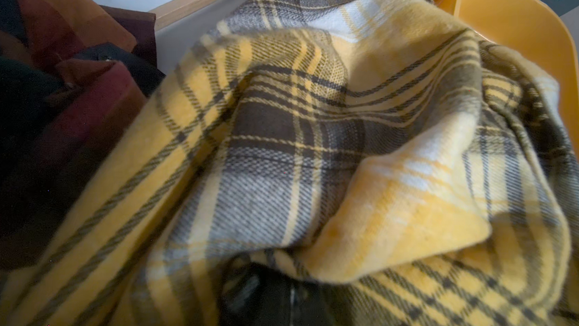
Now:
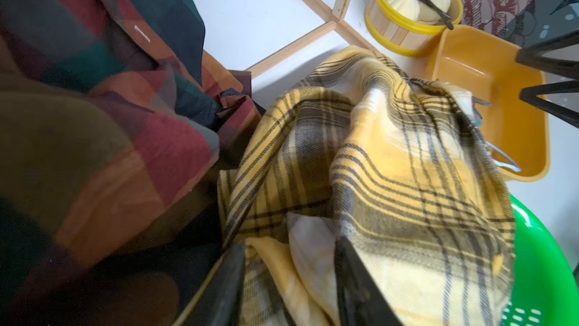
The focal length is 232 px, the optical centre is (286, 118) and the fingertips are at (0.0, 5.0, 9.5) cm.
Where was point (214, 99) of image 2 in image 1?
[42, 69]
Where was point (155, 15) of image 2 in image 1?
out of view
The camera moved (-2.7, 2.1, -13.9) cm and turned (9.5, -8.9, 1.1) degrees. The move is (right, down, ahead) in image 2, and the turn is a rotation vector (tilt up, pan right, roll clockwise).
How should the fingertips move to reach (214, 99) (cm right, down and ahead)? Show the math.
Same point in image 1: (42, 69)
Lens distortion: small
Without the rotation = (42, 69) rotated by (-9.5, 8.9, -1.1) degrees = (111, 116)
Disparity in x = 111 - 214 = -103 px
Pixels from centre = 111 - 286 = -175 px
Depth = (focal length * move right - pixels from centre * move ahead) / disparity = (232 * (-2.7) - (-175) * (-13.9)) / (-103) = (-626.4 - 2432.5) / (-103) = -3058.9 / (-103) = 29.7 cm
Right of the camera ≈ -9.2 cm
Down from the camera ≈ -2.2 cm
Offset = (right, down, depth) - fingertips = (-9.2, -2.2, 29.7) - (0.0, 5.0, 9.5) = (-9.2, -7.2, 20.2) cm
Between the fingers? no
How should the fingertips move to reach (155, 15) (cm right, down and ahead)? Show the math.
Same point in image 1: out of view, so can't triangulate
Depth by eye ≈ 23.9 cm
Right of the camera ≈ -13.5 cm
Down from the camera ≈ -9.9 cm
Offset = (right, down, depth) - fingertips = (-13.5, -9.9, 23.9) - (0.0, 5.0, 9.5) = (-13.5, -14.9, 14.4) cm
Between the fingers? no
